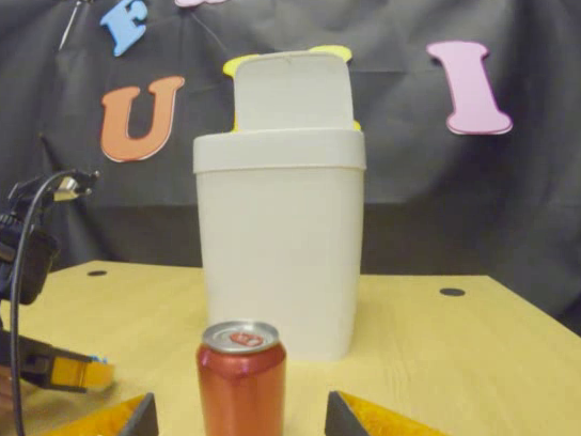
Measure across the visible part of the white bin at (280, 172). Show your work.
True size ≈ 18.1 cm
Edges: (199, 206), (362, 206)
Size in pixels = 362 - 199 = 163 px
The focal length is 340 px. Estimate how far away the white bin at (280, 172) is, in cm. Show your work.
Distance from the camera = focal length * true size / size in pixels = 340 * 18.1 / 163 = 37.8 cm
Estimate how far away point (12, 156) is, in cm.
90.4
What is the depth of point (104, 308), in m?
0.587
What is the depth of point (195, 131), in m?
0.884
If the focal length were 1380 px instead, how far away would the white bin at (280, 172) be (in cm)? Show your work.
Distance from the camera = focal length * true size / size in pixels = 1380 * 18.1 / 163 = 153.2 cm
